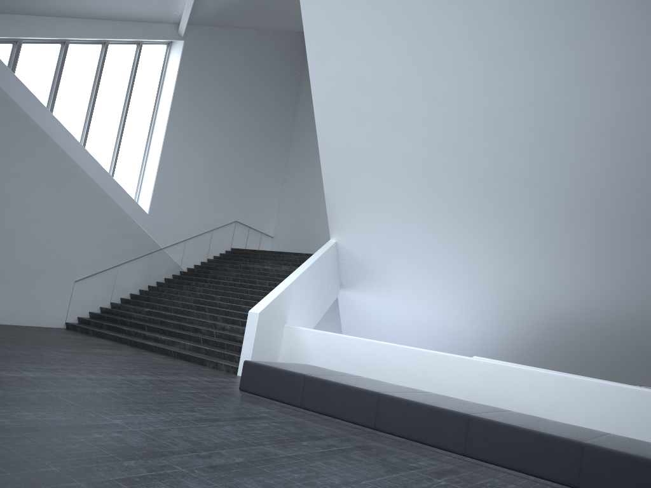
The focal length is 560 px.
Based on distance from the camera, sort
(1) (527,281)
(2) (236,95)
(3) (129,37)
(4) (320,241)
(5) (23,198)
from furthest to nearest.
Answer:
1. (4) (320,241)
2. (2) (236,95)
3. (3) (129,37)
4. (5) (23,198)
5. (1) (527,281)

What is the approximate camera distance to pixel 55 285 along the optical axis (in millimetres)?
14667

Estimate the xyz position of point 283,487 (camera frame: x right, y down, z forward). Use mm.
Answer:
(-320, 1875, 4335)

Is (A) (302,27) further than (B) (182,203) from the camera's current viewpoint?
Yes

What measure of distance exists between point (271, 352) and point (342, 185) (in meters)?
4.98

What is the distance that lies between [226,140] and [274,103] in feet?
13.7

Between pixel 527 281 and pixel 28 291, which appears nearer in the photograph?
pixel 527 281

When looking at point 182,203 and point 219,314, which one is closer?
point 219,314

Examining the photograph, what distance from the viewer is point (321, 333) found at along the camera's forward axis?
39.9ft

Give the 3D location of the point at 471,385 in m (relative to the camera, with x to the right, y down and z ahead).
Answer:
(2.58, 2.50, 9.97)

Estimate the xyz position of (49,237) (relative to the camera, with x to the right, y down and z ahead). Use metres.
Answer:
(-7.02, -0.17, 14.35)

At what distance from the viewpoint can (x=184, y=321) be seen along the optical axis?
1449 centimetres

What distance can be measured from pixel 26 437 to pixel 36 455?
1.67 feet

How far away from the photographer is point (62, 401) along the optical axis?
20.0 feet

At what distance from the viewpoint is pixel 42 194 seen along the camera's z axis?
14029 mm

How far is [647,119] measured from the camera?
8480 millimetres

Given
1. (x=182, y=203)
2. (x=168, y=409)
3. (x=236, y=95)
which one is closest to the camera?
(x=168, y=409)

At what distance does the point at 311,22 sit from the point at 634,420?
9.45 meters

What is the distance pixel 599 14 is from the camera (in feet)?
26.3

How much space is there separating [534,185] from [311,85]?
5.58m

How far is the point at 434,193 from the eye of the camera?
12654 mm

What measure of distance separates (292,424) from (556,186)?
6.64m

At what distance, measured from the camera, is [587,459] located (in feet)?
17.5
